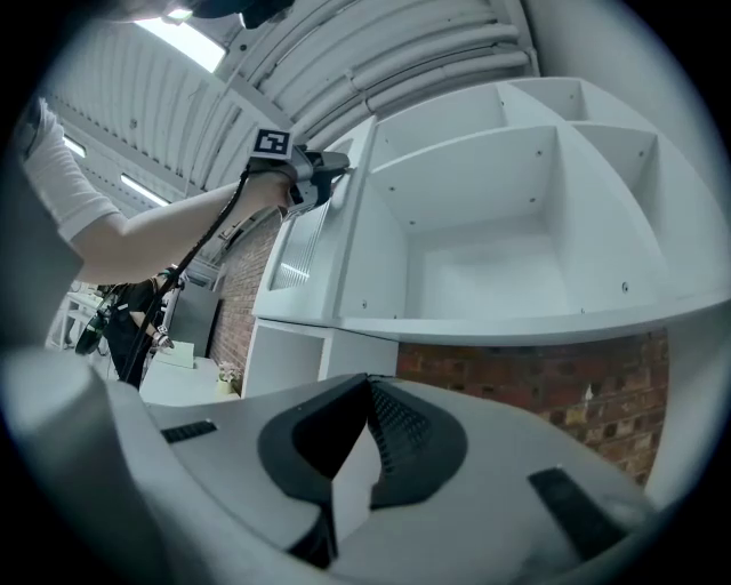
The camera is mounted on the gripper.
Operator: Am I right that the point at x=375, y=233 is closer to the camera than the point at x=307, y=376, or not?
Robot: Yep
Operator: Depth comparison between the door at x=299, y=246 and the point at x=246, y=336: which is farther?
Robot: When the door at x=299, y=246 and the point at x=246, y=336 are compared by camera distance, the farther is the point at x=246, y=336.
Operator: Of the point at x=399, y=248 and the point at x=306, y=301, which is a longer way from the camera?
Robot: From the camera's viewpoint, the farther of the point at x=399, y=248 and the point at x=306, y=301 is the point at x=399, y=248.
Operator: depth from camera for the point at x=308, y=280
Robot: From the viewpoint of this photo, the point at x=308, y=280 is 28.0 centimeters away.
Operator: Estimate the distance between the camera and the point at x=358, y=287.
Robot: The point at x=358, y=287 sits 28.5 centimeters from the camera.
